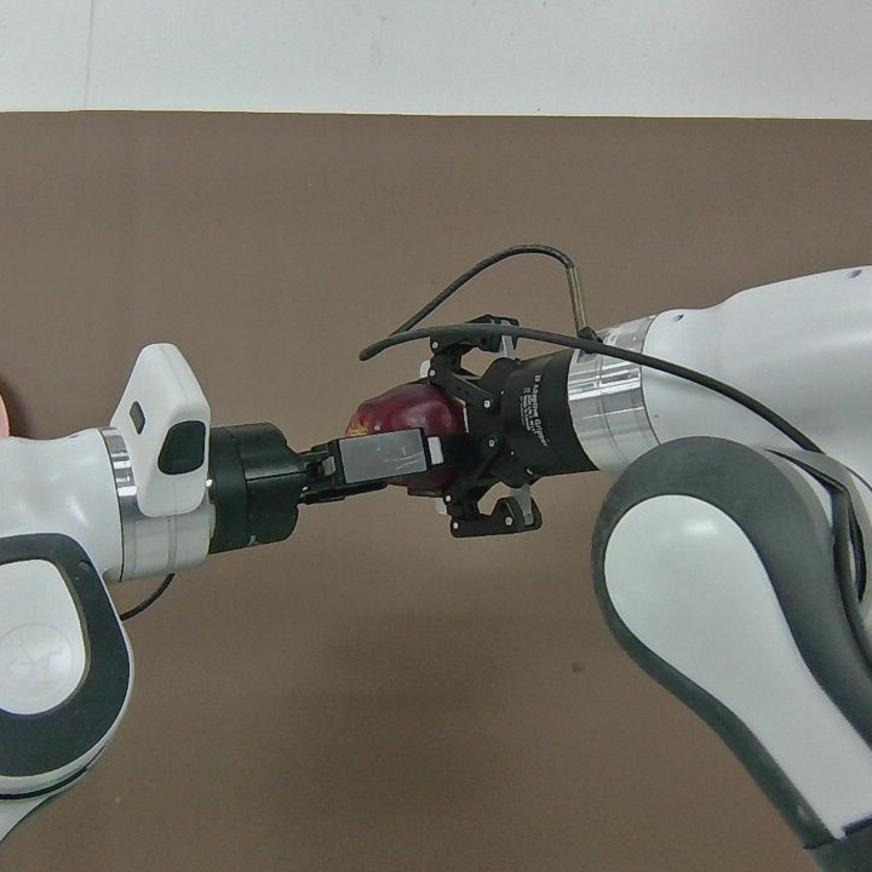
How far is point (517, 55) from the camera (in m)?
0.948
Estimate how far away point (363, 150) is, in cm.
92.7
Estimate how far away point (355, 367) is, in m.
0.901
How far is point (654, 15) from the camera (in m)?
0.965
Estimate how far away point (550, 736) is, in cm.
84.4
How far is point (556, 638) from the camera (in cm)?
85.5
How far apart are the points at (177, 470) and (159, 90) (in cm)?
66.3
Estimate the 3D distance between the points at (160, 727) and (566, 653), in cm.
41.7
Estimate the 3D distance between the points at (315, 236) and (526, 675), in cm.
52.0
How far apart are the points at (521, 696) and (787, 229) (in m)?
0.585
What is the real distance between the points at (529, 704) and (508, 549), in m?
0.158
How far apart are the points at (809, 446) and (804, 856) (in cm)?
63.1
